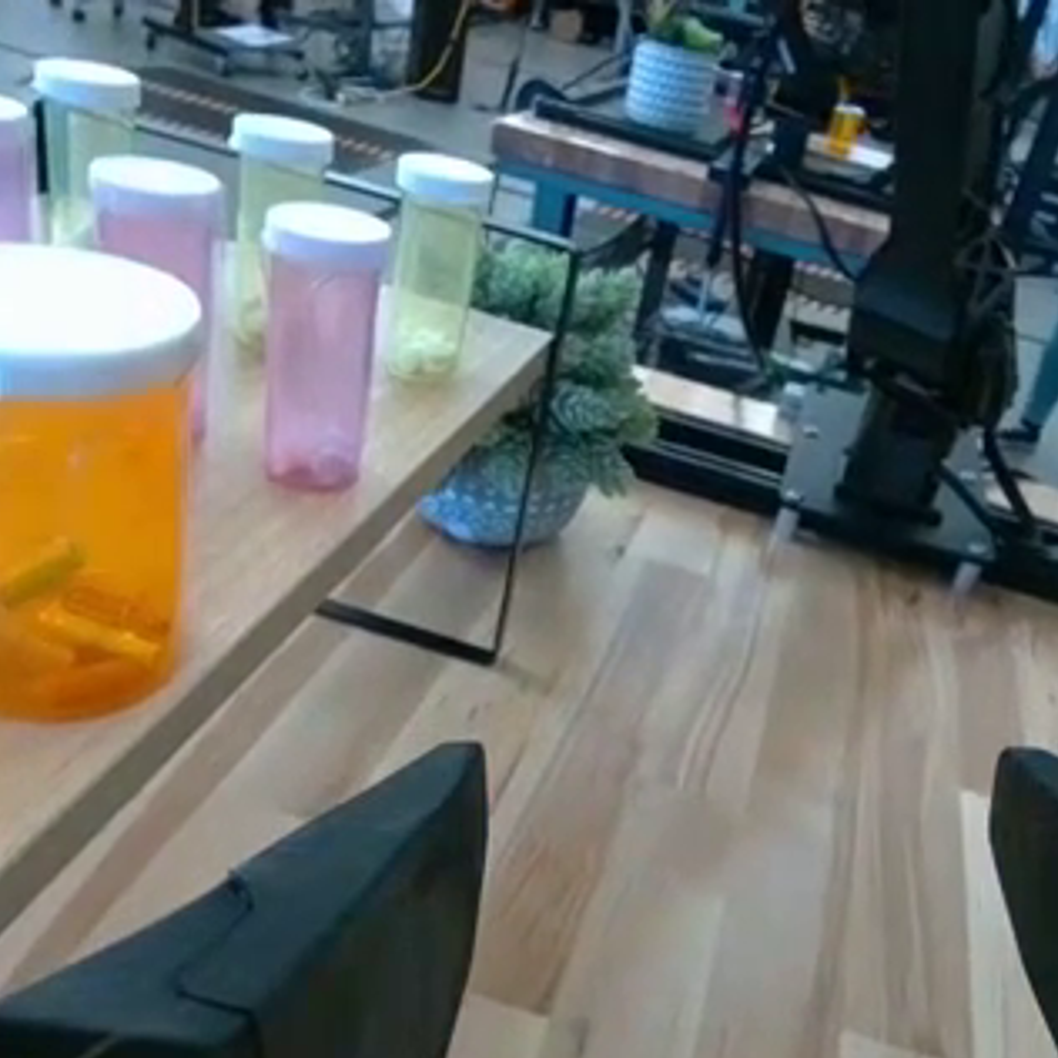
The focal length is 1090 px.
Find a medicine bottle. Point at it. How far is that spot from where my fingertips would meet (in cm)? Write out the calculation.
Where the fingertips would meet: pixel (764, 802), depth ≈ 11.0 cm
Medicine bottle: pixel (35, 339), depth ≈ 14.7 cm
Forward = object depth - fingertip depth = 14.7 - 11.0 = 3.7 cm
Right of the fingertips ≈ -9.6 cm
Down from the fingertips ≈ -5.6 cm
Distance = √(forward² + right² + down²) = √(3.7² + (-9.6)² + (-5.6)²) = 11.7 cm
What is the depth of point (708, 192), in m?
1.57
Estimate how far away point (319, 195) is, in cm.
31.3
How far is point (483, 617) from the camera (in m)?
0.50
